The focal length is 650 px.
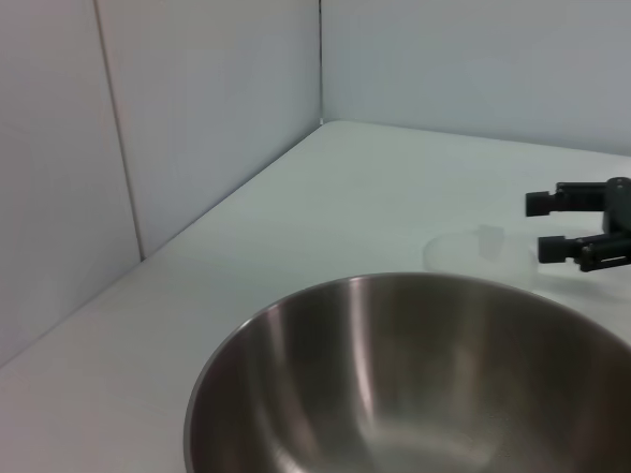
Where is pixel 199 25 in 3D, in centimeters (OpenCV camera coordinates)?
(-10.3, -18.8, 58.2)

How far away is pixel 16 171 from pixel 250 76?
0.31m

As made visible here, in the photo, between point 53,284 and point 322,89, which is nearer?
point 53,284

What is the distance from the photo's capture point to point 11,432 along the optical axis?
1.325ft

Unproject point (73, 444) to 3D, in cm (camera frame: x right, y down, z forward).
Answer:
(-14.6, 12.6, 39.4)

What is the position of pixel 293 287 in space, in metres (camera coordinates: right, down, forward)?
(-0.018, 0.042, 0.532)

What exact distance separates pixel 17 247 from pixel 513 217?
0.43m

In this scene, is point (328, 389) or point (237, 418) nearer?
point (237, 418)

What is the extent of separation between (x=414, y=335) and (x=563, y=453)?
0.10m

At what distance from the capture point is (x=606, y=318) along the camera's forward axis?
488 millimetres

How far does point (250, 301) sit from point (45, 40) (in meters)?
0.24

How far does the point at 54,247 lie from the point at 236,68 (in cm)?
27.3

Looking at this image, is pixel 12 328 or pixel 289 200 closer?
pixel 12 328

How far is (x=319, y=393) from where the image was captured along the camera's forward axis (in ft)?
1.18

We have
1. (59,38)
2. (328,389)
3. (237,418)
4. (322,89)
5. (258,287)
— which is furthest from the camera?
(322,89)

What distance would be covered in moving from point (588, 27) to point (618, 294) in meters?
0.33

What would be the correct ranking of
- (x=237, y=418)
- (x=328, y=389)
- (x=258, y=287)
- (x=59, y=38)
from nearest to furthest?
(x=237, y=418)
(x=328, y=389)
(x=59, y=38)
(x=258, y=287)

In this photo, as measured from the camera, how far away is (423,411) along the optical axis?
0.38m

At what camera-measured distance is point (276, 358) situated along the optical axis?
0.33 m

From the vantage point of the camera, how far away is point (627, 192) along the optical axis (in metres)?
0.49

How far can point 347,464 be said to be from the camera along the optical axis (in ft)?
1.19

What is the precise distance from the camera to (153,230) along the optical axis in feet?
1.91

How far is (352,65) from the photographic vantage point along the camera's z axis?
32.70 inches
